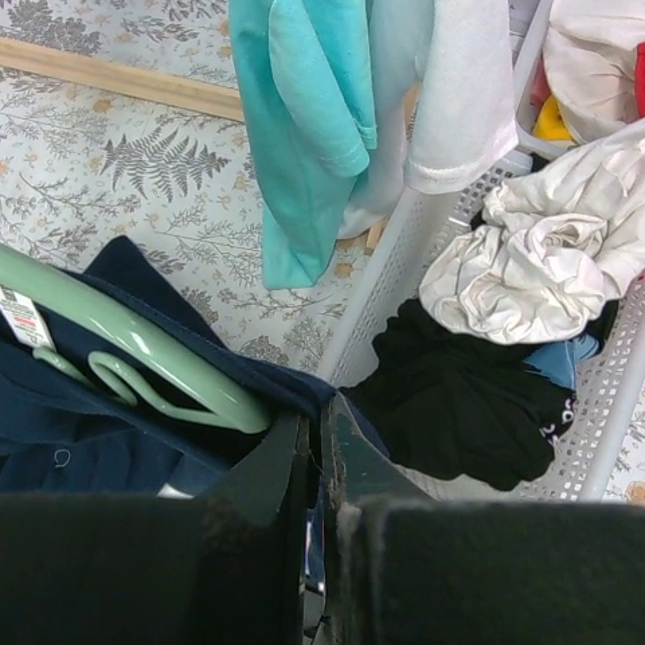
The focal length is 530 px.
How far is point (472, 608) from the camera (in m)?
0.030
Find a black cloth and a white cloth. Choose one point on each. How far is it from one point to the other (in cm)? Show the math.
Black cloth: pixel (453, 402), depth ≈ 48.2 cm
White cloth: pixel (573, 229), depth ≈ 48.6 cm
Gap in the image plane ≈ 19.6 cm
Depth gap = 48.6 - 48.2 = 0.4 cm
Distance = √(gap in the image plane² + depth gap²) = √(19.6² + 0.4²) = 19.6 cm
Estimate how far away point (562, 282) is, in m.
0.462
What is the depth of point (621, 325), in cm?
50.7
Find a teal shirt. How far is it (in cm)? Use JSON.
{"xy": [301, 50], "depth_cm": 24.5}
